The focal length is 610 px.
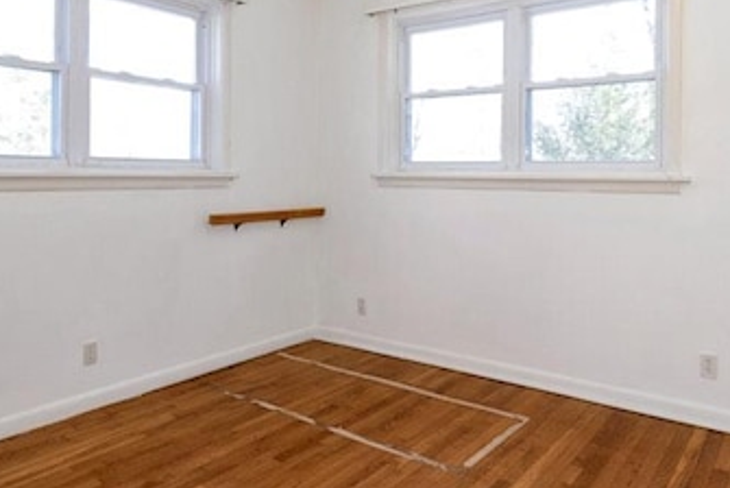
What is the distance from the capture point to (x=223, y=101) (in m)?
3.68

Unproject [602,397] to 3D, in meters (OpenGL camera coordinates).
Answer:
(1.25, -0.79, -3.25)

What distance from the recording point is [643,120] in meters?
3.09

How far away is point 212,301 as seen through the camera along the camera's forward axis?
375 cm

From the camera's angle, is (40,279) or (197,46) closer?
(40,279)

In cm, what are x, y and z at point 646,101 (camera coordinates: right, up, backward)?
(145, 74, -307)

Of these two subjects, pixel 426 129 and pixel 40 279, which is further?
pixel 426 129

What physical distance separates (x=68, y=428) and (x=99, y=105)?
63.3 inches

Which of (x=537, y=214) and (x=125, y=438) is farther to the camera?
(x=537, y=214)

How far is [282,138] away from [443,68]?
1.19 m

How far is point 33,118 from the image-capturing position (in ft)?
9.52

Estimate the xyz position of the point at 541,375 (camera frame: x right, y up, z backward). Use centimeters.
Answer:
(99, -73, -346)

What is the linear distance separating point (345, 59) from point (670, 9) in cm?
208

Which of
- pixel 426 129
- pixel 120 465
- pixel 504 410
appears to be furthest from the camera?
pixel 426 129

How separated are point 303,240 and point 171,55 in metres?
1.56

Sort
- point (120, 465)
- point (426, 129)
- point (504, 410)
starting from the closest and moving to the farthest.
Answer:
point (120, 465) → point (504, 410) → point (426, 129)

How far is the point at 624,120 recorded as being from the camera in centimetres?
315

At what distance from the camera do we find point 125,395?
3.28m

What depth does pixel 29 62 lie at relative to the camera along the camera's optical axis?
9.26 feet

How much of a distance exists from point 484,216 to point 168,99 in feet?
6.53

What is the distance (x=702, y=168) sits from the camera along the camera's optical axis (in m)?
2.88

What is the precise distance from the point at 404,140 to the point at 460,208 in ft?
2.13

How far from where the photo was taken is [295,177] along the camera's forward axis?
14.0 ft
